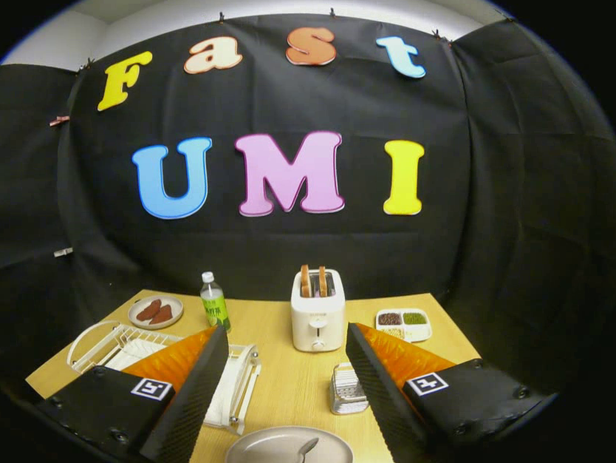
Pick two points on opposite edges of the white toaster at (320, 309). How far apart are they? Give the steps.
Real size ≈ 11.8 cm
Edges: (290, 309), (345, 309)
Size in the image = 345 - 290 = 55 px
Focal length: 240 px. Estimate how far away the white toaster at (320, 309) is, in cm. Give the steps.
Depth = focal length · real size / size in the image = 240 · 11.8 / 55 = 51.5 cm
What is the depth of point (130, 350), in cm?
47.5
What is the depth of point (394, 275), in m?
0.862
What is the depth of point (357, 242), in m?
0.821
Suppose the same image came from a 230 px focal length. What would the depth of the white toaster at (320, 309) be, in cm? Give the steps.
Depth = focal length · real size / size in the image = 230 · 11.8 / 55 = 49.3 cm
